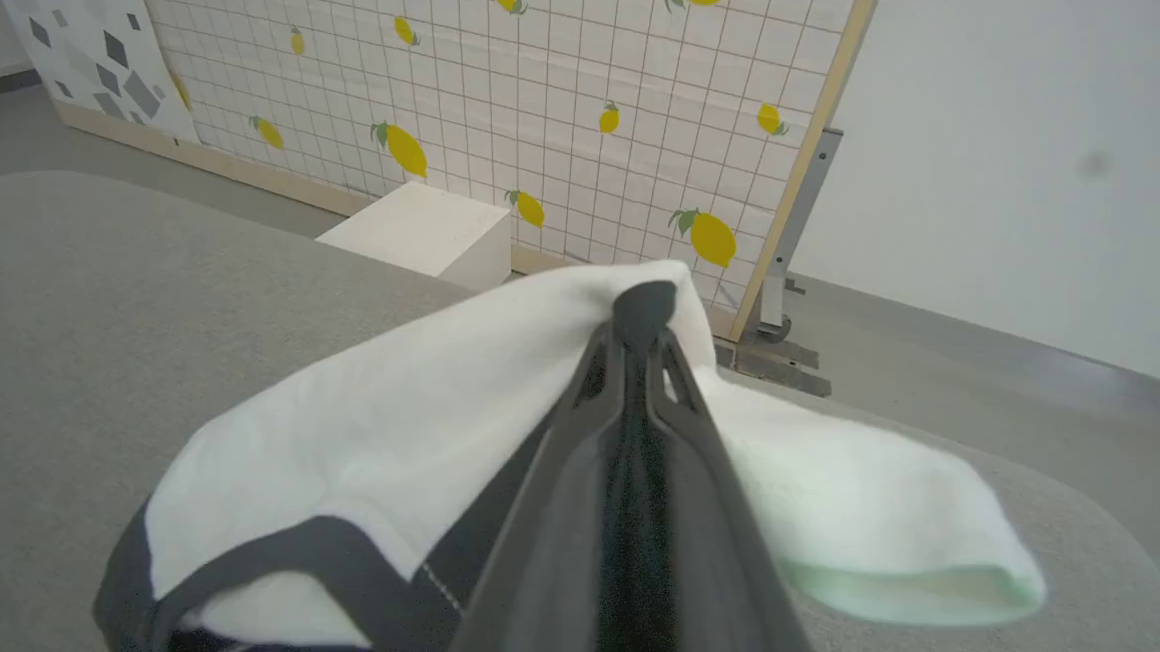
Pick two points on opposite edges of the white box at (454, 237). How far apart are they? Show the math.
Actual size ~ 26.8 cm
Opposite edges: (363, 210), (510, 255)
Size in pixels = sqrt((510 - 363)**2 + (255 - 210)**2) = 154 px
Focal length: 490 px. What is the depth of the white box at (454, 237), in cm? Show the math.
Depth = focal length * actual size / size in pixels = 490 * 26.8 / 154 = 85.3 cm
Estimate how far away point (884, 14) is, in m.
0.723
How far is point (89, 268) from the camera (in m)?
0.362
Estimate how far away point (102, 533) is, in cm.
21.8
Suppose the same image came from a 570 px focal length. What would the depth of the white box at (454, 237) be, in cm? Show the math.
Depth = focal length * actual size / size in pixels = 570 * 26.8 / 154 = 99.2 cm
